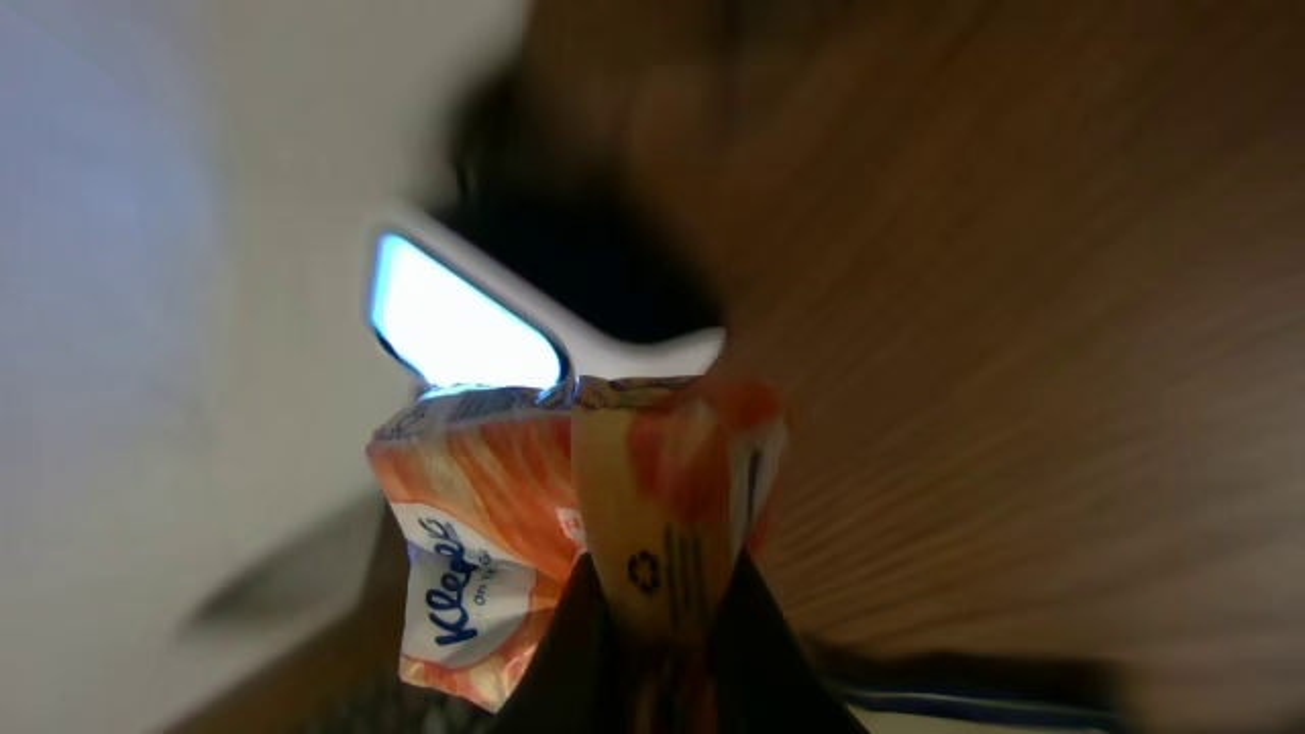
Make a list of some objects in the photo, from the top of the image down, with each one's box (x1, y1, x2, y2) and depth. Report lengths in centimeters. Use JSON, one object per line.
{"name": "black object", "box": [428, 61, 724, 345], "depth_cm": 30.8}
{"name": "white smartphone", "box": [369, 210, 724, 387], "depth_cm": 24.6}

